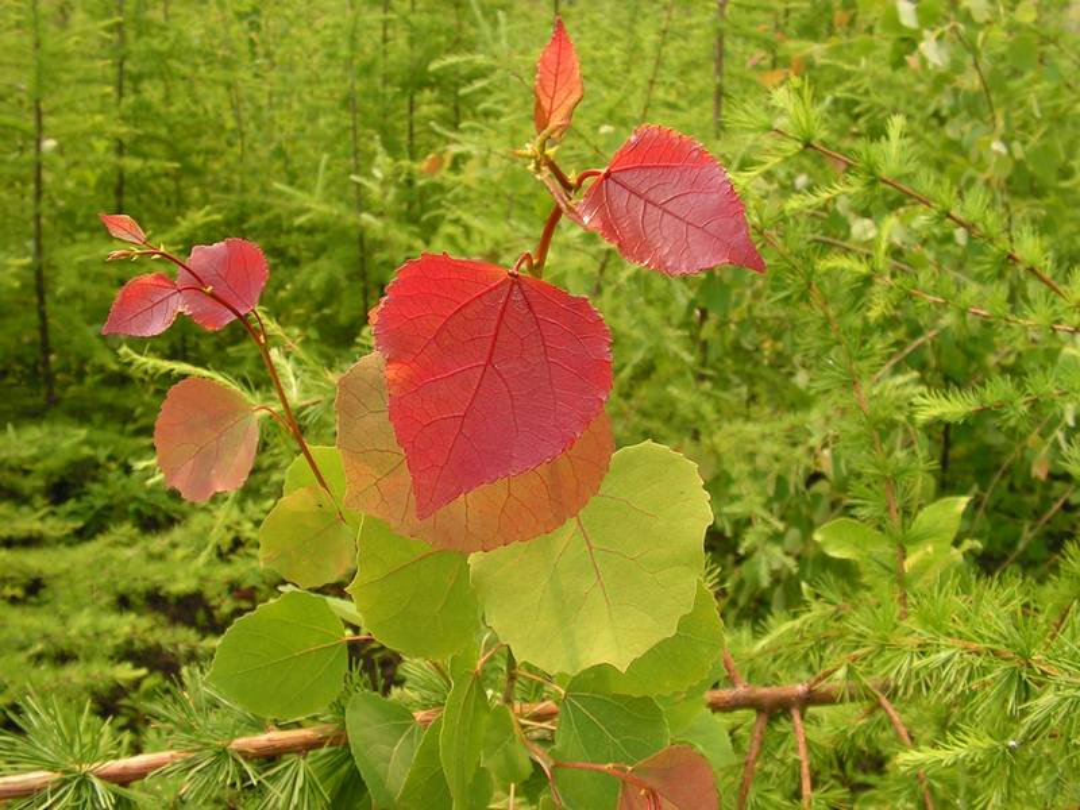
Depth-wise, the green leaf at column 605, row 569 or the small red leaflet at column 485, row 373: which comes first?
small red leaflet
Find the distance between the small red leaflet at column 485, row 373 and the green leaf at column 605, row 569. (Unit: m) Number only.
0.072
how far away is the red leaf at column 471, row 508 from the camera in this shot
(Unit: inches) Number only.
12.0
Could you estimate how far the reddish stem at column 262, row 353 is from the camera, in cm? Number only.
34.9
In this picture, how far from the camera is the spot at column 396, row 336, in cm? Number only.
27.9
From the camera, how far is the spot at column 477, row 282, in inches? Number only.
11.2
